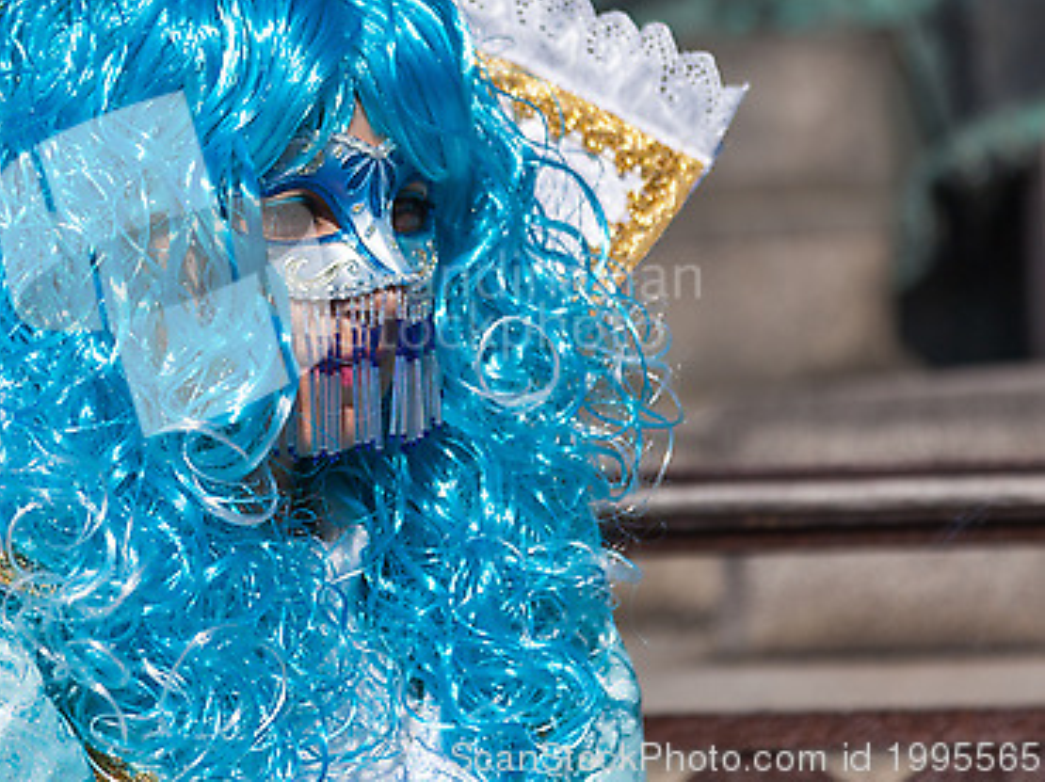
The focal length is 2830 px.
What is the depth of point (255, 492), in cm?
132.9
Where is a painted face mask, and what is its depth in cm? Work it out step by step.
Pixel: (357, 295)
Edge pixels: (340, 134), (371, 444)
Size in the image = sqrt((371 - 340)**2 + (444 - 134)**2) = 312 px
Physical size ~ 14.5 cm
Depth = focal length * physical size / size in the image = 2830 * 14.5 / 312 = 131.5 cm
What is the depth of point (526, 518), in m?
1.41
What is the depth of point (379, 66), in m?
1.31
